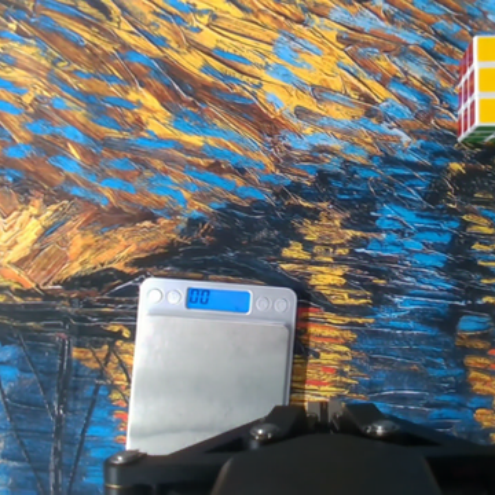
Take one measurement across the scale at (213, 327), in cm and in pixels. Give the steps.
True size ≈ 10.3 cm
Edge pixels: (134, 363), (290, 377)
Size in the image = √((290 − 134)² + (377 − 363)²) = 157 px
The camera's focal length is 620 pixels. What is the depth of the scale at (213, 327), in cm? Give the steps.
Depth = focal length × true size ÷ size in the image = 620 × 10.3 ÷ 157 = 40.7 cm
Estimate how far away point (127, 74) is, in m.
0.431
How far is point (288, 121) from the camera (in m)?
0.430
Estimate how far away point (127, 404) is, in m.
0.424
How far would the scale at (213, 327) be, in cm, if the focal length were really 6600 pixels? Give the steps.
Depth = focal length × true size ÷ size in the image = 6600 × 10.3 ÷ 157 = 433.0 cm
